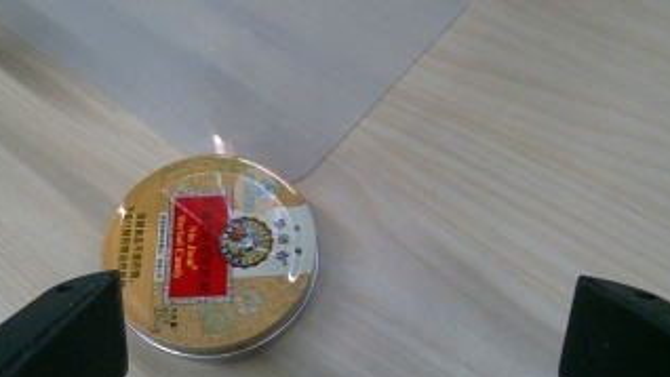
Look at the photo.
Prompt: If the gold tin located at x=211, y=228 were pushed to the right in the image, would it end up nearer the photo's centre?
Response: yes

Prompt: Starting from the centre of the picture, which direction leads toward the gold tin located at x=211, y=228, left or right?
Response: left

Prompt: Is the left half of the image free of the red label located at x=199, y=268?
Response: no

